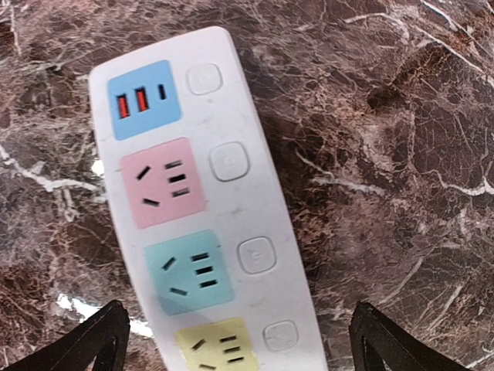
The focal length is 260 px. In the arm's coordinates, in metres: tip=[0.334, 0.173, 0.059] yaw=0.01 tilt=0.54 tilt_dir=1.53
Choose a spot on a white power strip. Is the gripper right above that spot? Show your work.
White power strip: pixel (232, 201)
Where the gripper would land: (240, 306)
Error right in the picture ~ -0.003 m
Error up in the picture ~ 0.047 m
Picture right, in the arm's axes = (cos(yaw), sin(yaw)) = (cos(0.01), sin(0.01)) = (1.000, 0.010)
Picture up, in the arm's axes = (-sin(yaw), cos(yaw)) = (-0.010, 1.000)
Move = error right * picture right + error up * picture up = -0.003 * (1.000, 0.010) + 0.047 * (-0.010, 1.000) = (-0.003, 0.047) m
New position = tip + move = (0.334, 0.173) + (-0.003, 0.047) = (0.331, 0.220) m
Length of the move = sqrt((-0.003)**2 + 0.047**2) = 0.047 m
Lined up (within 0.02 m)? 0.047 >= 0.02, so no
